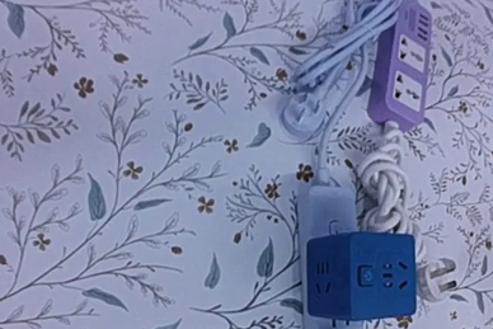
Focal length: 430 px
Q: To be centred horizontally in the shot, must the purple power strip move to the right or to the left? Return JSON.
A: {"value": "left"}
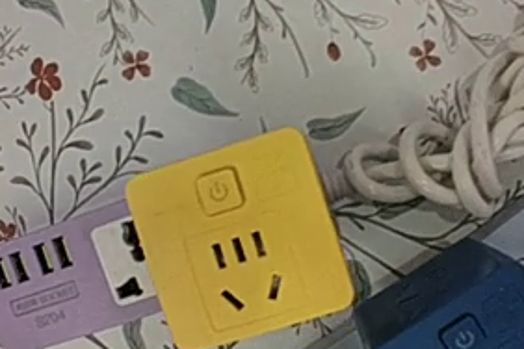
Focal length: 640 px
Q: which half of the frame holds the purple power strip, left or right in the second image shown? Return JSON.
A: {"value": "left"}
